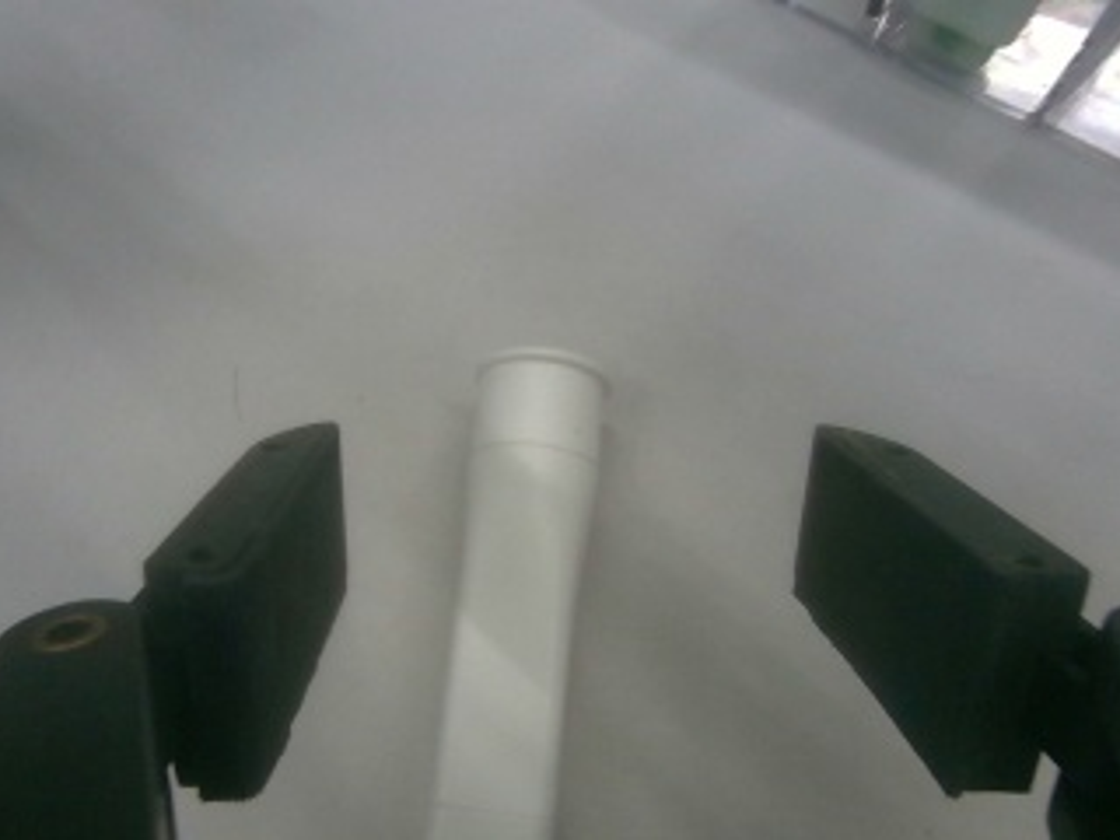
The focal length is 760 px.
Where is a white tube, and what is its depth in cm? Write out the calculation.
Location: (537, 425)
Edge pixels: (463, 591), (571, 603)
Span in pixels = √((571 − 463)² + (603 − 591)²) = 109 px
True span ≈ 1.8 cm
Distance = focal length × true span ÷ span in pixels = 760 × 1.8 ÷ 109 = 12.6 cm
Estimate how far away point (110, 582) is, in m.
0.157
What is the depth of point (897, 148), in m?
0.178
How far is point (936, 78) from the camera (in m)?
0.184
